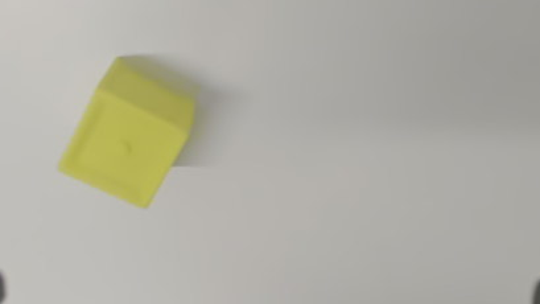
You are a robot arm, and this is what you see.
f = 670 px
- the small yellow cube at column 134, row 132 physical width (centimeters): 5.3
